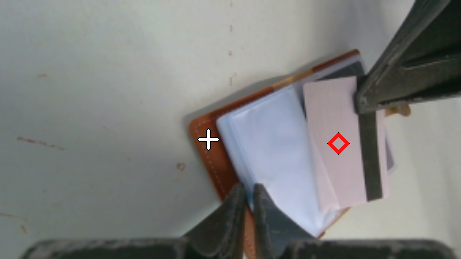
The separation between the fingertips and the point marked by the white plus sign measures 34 millimeters.
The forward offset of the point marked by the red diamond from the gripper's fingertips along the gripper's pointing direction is 43 millimeters.
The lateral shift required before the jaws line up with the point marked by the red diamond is 59 millimeters to the right.
